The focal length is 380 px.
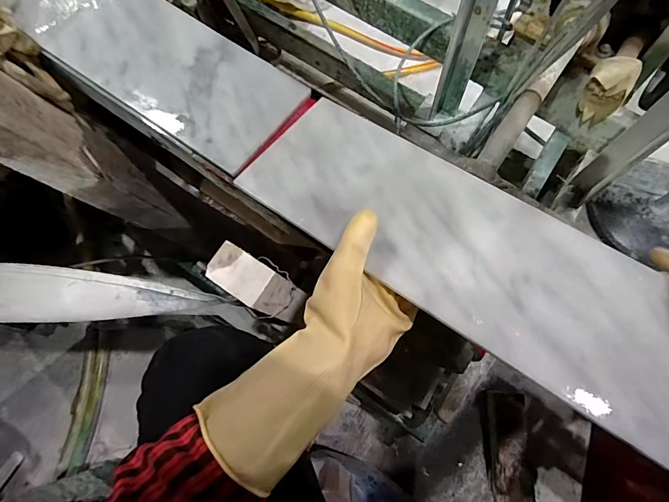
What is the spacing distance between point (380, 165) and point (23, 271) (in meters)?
0.50

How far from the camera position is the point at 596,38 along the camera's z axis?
2.172 feet

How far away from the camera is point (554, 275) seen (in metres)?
0.32

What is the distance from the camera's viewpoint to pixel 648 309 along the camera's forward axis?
30.0 cm

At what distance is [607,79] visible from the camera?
62.4cm

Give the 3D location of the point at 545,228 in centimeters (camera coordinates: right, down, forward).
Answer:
(20.2, -2.1, 33.8)

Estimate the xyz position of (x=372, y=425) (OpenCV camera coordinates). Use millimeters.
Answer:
(112, 486, 1048)

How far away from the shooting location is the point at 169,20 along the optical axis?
0.53 meters

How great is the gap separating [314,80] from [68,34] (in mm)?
1000

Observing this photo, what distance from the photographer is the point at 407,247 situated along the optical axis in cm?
35.3

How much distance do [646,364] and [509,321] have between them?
0.12m

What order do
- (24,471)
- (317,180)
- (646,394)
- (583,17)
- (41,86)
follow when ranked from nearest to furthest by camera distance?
(646,394), (317,180), (583,17), (41,86), (24,471)

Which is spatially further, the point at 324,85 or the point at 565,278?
the point at 324,85

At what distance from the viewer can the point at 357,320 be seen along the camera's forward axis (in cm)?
32.8

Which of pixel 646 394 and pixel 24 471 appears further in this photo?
pixel 24 471

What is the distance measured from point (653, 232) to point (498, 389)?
0.75m

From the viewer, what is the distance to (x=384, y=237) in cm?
36.1

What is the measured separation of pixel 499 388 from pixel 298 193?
902 millimetres

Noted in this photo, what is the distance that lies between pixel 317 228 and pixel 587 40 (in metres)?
0.69

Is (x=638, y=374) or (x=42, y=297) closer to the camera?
(x=638, y=374)

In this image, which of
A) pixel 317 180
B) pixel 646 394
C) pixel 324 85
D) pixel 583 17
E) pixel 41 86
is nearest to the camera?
pixel 646 394

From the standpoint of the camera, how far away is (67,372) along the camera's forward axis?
3.641 ft

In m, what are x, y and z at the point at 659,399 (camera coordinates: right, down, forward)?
(0.258, 0.118, 0.272)
